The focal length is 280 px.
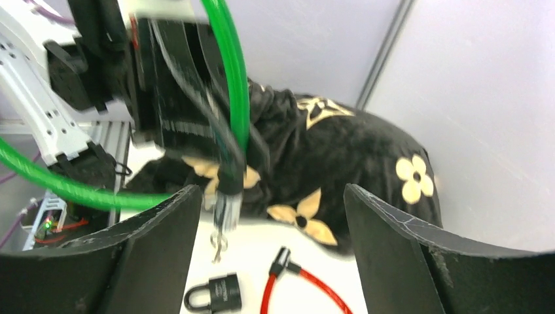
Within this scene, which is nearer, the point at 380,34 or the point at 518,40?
the point at 518,40

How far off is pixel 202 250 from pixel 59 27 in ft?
1.319

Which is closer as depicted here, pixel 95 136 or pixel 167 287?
pixel 167 287

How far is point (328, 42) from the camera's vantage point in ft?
2.633

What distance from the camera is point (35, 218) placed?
1.669 feet

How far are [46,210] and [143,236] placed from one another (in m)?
0.594

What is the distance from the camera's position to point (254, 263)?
0.535 m

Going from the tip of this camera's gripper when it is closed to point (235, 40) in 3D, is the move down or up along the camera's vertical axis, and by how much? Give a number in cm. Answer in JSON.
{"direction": "up", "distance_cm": 8.5}

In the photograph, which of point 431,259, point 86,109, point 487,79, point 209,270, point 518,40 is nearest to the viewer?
point 431,259

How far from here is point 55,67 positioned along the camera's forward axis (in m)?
0.289

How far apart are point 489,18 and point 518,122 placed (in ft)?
0.750

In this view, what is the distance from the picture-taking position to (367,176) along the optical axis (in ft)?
1.796

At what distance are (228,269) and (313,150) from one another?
0.900ft

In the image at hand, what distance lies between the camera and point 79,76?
278 millimetres

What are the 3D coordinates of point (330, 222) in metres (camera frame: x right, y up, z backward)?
(0.110, -0.132, -0.575)

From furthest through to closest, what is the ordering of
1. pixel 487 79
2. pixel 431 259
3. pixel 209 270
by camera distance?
1. pixel 487 79
2. pixel 209 270
3. pixel 431 259

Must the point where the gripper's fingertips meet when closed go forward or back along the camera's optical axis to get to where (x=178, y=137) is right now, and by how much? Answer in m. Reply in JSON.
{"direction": "forward", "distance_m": 0.071}

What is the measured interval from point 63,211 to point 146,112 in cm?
45.0

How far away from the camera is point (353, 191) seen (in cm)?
13.4

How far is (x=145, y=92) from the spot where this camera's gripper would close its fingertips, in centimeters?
13.4

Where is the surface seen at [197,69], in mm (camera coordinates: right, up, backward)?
(-56, 64, -201)

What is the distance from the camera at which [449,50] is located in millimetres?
679

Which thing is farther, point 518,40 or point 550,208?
point 518,40

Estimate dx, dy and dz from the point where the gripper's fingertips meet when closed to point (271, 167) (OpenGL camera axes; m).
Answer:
(-0.007, -0.002, -0.406)

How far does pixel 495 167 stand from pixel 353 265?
1.205ft

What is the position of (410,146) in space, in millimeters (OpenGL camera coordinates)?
(291, 26, -609)

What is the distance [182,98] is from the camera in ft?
0.682
